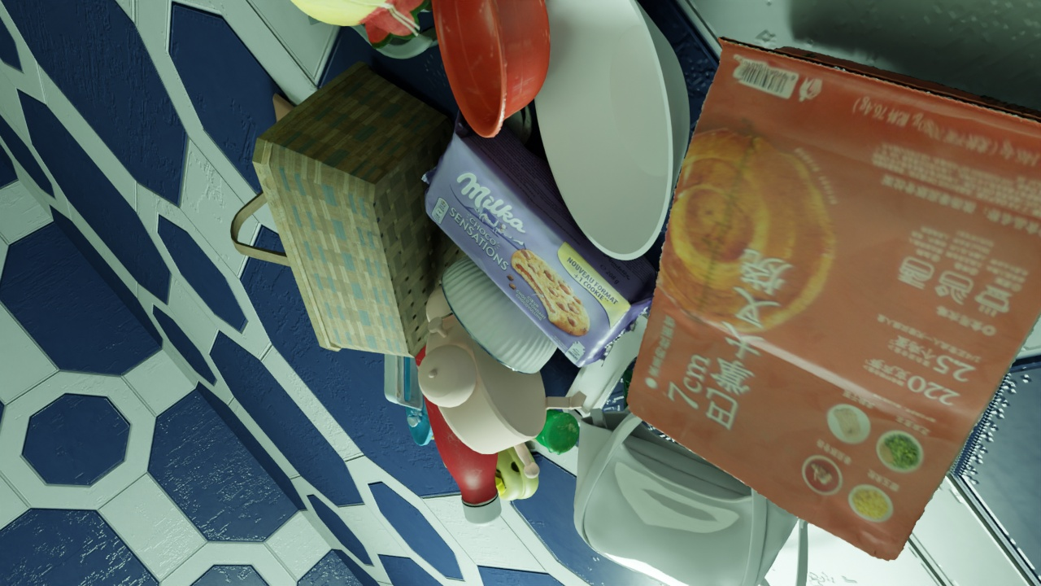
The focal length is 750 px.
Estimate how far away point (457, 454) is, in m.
0.790
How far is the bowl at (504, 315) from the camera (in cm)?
63.4
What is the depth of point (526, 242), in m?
0.525
